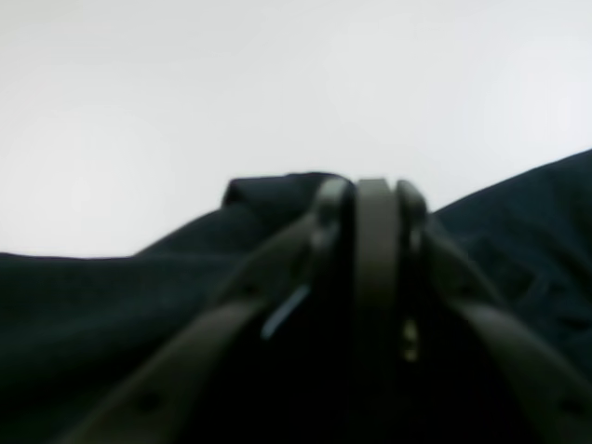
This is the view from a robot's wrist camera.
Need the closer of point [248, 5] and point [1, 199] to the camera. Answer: point [1, 199]
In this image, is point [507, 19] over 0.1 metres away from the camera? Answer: yes
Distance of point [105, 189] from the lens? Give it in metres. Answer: 0.188
